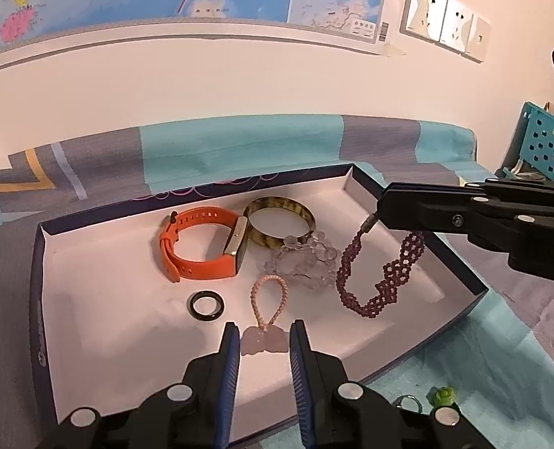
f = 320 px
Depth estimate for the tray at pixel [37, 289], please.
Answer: 0.161m
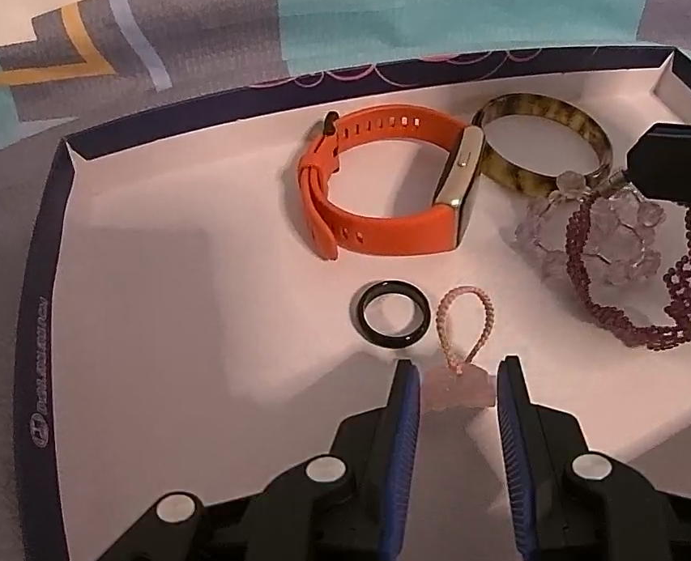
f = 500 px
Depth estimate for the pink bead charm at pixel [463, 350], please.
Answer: 0.147m
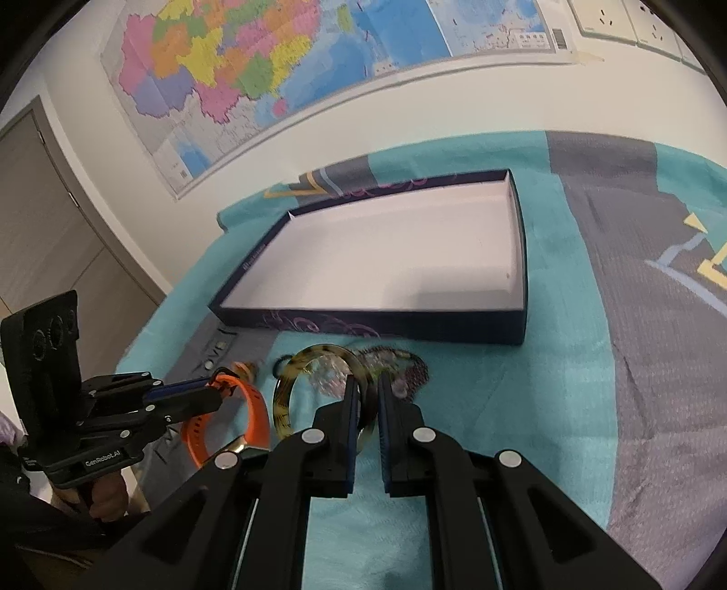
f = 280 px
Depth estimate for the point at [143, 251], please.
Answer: 1.087m
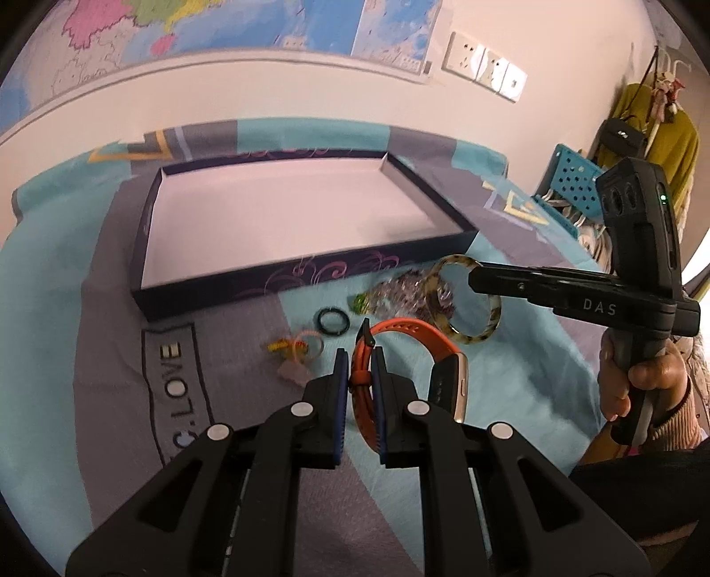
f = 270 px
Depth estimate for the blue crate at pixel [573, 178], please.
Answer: 0.635m
